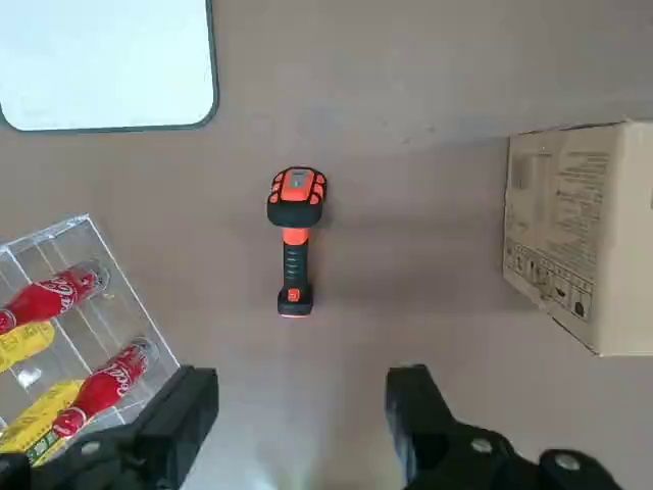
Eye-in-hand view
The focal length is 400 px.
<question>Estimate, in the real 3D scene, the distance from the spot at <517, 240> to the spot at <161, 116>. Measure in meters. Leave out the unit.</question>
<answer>0.507</answer>
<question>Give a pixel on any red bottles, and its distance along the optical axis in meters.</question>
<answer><110, 385>, 0.510 metres</answer>
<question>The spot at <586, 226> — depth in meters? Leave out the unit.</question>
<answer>0.355</answer>
